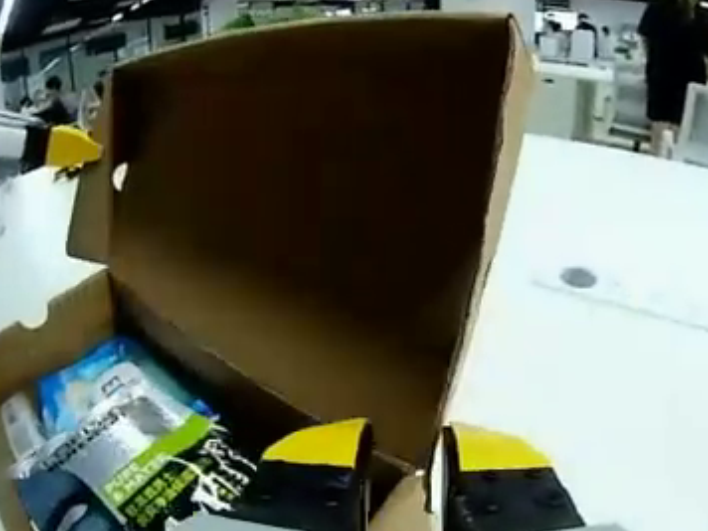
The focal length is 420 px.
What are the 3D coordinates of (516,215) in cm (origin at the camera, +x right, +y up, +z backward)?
(21.7, 6.5, -53.2)

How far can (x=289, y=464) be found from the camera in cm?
8.7

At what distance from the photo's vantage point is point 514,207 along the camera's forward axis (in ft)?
1.809

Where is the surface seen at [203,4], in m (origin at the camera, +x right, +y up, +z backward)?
(-2.387, 3.807, -5.153)

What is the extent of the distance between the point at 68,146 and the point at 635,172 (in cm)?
84.9

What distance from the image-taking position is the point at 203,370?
9.16 inches

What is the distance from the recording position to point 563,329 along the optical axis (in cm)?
32.9

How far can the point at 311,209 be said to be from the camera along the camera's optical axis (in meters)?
0.177

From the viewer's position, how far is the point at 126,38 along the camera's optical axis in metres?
4.995

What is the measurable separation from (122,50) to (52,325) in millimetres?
6588

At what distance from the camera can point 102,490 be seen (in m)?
0.157

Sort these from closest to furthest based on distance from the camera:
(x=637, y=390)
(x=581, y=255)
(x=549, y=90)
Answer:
(x=637, y=390) → (x=581, y=255) → (x=549, y=90)

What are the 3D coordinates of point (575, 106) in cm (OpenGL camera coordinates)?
(155.5, 111.2, -252.0)

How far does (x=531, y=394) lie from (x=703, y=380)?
5.92 inches

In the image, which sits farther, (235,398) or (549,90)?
(549,90)

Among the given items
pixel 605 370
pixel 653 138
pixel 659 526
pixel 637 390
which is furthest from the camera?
pixel 653 138

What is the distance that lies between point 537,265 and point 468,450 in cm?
37.4

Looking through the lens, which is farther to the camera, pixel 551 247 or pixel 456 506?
pixel 551 247

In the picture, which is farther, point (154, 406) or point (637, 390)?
point (637, 390)

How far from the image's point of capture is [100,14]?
462.7cm

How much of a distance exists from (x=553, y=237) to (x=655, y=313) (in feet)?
0.568

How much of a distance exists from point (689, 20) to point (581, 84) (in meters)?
1.035

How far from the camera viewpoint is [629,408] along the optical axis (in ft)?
0.796
